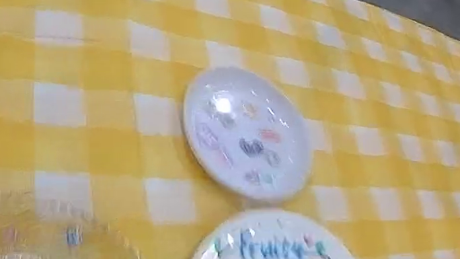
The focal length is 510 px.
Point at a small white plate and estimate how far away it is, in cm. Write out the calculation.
Position in the image: (247, 134)
Endpoints: (193, 81), (300, 188)
Size in pixels = sqrt((300 - 193)^2 + (188 - 81)^2) = 151 px
True size: about 9.8 cm
Distance = focal length * true size / size in pixels = 510 * 9.8 / 151 = 33.1 cm
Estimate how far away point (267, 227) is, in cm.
29.7
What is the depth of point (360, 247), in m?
0.343
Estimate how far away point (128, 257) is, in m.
0.258
